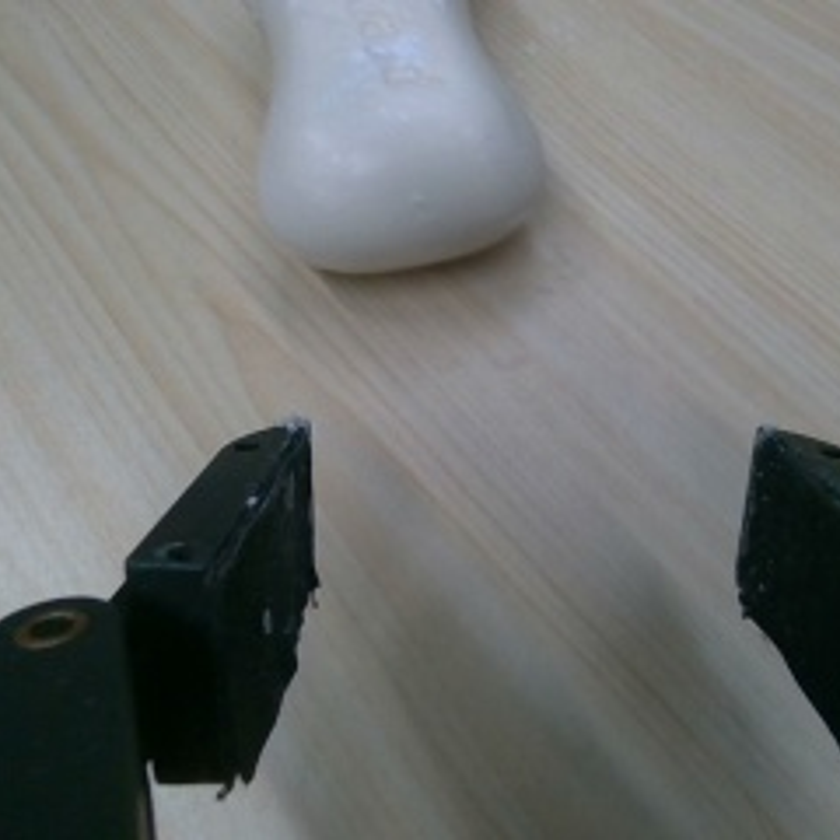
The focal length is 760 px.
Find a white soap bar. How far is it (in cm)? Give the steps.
Location: (400, 155)
Opposite edges: (263, 140), (528, 121)
Apparent size = sqrt((528 - 263)**2 + (140 - 121)**2) = 266 px
True size ~ 4.6 cm
Distance from the camera = focal length * true size / apparent size = 760 * 4.6 / 266 = 13.1 cm
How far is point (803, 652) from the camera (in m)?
0.09
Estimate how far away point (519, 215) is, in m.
0.13
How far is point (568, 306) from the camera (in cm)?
14.6
